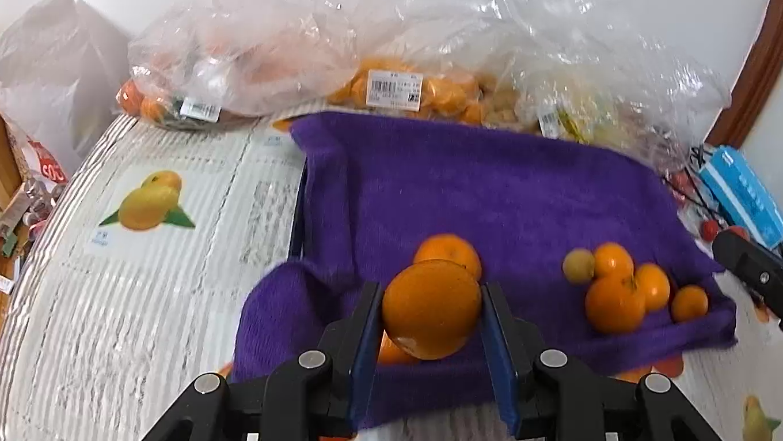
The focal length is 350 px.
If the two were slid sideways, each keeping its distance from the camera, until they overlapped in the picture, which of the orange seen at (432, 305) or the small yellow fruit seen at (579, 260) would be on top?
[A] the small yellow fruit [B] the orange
[B]
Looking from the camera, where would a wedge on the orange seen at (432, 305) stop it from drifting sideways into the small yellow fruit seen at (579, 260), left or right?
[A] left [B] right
[B]
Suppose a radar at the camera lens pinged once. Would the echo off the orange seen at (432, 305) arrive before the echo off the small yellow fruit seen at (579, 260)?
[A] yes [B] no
[A]
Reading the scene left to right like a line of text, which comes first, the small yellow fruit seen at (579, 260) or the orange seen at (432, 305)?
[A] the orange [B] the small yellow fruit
[A]
